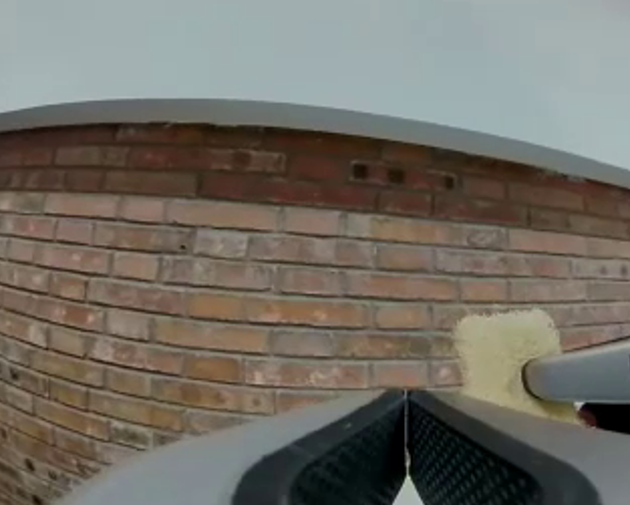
is the surface at 435,174 behind the surface at 345,49 depth-wise
yes
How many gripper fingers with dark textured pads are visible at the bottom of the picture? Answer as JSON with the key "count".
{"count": 2}
distance from camera to the sponge at 504,345?
15.4 cm
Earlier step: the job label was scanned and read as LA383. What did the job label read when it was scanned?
LA383
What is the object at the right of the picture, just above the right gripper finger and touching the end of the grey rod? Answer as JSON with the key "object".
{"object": "pale yellow, sponge-like pad"}
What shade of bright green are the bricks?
They're not green; they're reddish-brown and tan.
Looking at this photo, what's the depth of the surface at 443,3?
49.7 cm
